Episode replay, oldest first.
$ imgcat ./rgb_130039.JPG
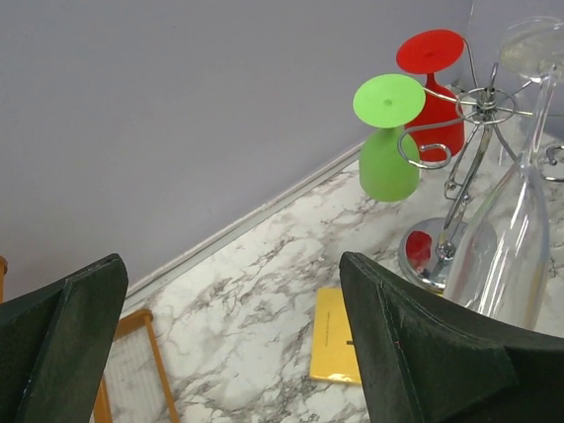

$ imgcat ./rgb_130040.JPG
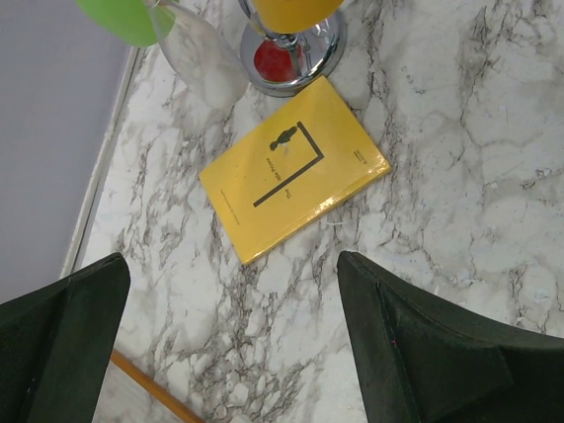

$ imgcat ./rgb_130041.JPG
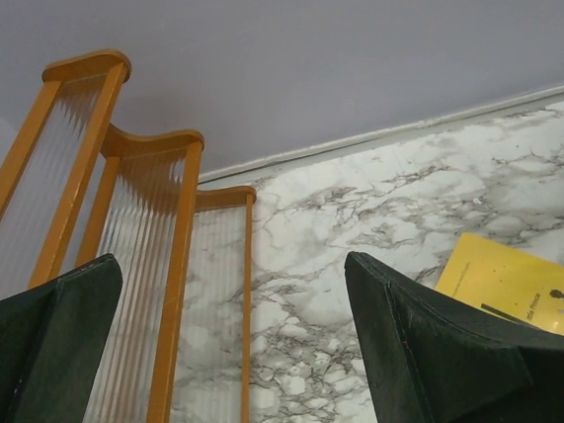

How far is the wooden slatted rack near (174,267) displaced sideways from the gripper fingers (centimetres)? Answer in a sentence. Centering the tool tip on the wooden slatted rack near (174,267) calls for a sideways translation of 8 cm left.
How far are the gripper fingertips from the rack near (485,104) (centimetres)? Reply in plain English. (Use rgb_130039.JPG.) Straight-line range from the fingertips to the rack near (485,104): 38 cm.
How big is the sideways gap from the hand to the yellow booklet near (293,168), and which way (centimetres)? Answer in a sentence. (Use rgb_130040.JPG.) I need to move sideways to line up with the yellow booklet near (293,168), and the move is 6 cm right.
